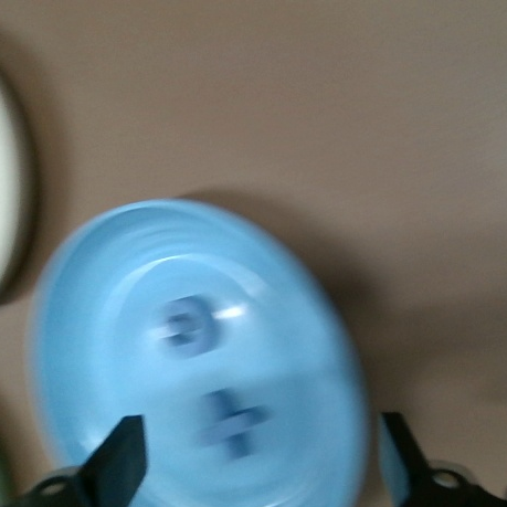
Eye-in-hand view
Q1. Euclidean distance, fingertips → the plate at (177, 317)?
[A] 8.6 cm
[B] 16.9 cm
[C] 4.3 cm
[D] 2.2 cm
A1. A

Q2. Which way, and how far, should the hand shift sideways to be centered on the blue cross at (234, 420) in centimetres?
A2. left 1.8 cm

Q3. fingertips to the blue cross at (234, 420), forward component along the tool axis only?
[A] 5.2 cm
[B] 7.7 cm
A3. A

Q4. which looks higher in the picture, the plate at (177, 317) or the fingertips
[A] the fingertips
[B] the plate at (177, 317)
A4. B

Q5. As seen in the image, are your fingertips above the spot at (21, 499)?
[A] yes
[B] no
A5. A

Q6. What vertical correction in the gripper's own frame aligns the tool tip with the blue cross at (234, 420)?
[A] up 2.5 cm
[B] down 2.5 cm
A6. B

